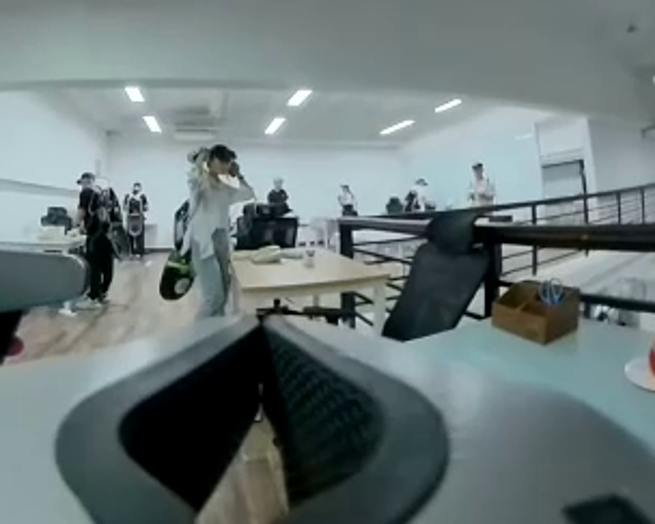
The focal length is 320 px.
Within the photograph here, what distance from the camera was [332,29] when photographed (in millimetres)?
2291

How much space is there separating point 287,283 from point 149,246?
4.576 m

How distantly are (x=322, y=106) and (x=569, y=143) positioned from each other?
4094mm

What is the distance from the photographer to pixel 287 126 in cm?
470.6

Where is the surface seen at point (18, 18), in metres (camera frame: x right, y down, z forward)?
(-2.514, -1.798, 1.375)

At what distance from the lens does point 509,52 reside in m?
2.961

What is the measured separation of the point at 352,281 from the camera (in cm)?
180.9

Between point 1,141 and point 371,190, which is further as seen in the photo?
point 371,190

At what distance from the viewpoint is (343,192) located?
5.418 metres

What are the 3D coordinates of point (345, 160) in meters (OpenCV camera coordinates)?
(0.344, -1.682, 5.349)

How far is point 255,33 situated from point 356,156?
344.6 centimetres

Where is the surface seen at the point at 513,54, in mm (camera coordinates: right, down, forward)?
(2221, -2125, 2988)

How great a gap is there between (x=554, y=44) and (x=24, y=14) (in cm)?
575.2

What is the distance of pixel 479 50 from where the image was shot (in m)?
2.830

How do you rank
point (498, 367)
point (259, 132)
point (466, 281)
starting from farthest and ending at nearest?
point (259, 132), point (466, 281), point (498, 367)

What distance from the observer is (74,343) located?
2386 millimetres

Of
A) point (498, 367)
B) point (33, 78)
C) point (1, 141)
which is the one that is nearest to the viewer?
point (498, 367)

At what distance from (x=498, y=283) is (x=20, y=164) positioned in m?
5.062

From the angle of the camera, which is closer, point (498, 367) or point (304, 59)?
point (498, 367)

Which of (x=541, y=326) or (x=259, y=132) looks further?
(x=259, y=132)

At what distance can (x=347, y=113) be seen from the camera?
5.107m

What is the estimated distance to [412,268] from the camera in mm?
1626

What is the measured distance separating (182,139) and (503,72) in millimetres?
4823
